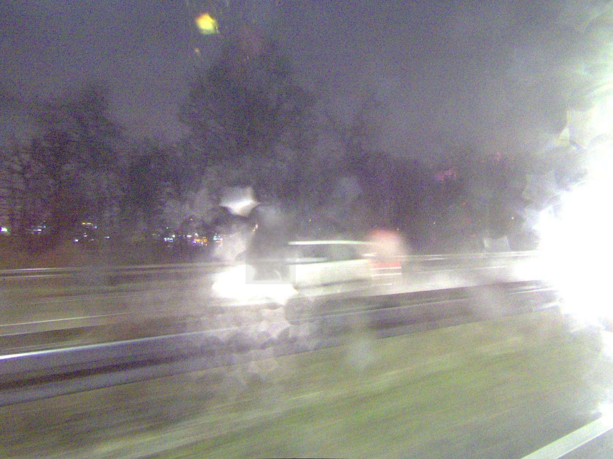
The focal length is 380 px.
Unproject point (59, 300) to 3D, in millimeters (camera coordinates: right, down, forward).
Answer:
(-6791, 1872, 10337)

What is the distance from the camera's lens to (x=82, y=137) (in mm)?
25251

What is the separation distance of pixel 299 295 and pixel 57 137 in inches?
1025

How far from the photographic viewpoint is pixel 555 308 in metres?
6.34

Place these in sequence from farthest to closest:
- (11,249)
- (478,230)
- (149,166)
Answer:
(149,166), (478,230), (11,249)

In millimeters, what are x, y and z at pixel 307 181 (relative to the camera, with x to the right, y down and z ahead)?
(69, -3515, 28543)

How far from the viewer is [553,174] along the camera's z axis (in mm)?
36928

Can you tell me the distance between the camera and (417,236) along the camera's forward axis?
2493 cm

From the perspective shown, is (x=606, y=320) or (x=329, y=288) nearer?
(x=606, y=320)

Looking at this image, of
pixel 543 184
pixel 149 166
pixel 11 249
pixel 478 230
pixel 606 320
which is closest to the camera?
pixel 606 320

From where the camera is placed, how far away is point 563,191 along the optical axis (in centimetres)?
3658

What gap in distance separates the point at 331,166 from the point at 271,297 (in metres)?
20.9

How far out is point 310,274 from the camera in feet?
26.6

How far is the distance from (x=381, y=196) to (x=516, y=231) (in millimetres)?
15067

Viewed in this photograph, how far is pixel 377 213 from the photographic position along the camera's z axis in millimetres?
28114

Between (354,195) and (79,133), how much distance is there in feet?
62.4

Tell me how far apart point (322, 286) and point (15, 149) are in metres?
40.8

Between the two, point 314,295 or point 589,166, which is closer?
point 314,295

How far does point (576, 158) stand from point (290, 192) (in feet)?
90.8

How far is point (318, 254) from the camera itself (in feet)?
27.9

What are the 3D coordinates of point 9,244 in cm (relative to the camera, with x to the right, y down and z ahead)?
(-1290, 63, 1630)

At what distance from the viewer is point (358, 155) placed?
92.0 ft

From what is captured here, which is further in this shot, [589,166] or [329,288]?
[589,166]
